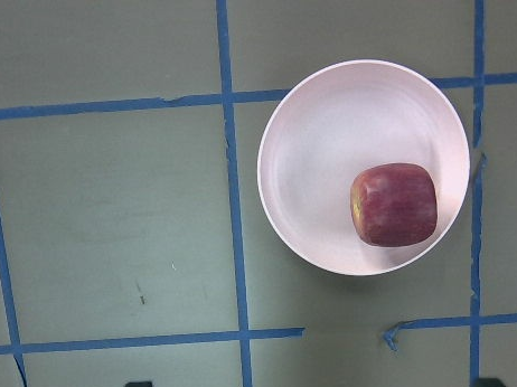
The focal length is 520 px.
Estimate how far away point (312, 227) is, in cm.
51.2
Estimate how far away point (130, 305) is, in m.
0.536
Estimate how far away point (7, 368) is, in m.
0.548
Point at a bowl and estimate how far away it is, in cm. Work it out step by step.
Location: (362, 114)
Edges: (363, 59), (363, 274)
Size in pixels = 274 − 59 = 215 px
Physical size ≈ 19.6 cm
Depth = focal length × physical size / size in pixels = 520 × 19.6 / 215 = 47.4 cm
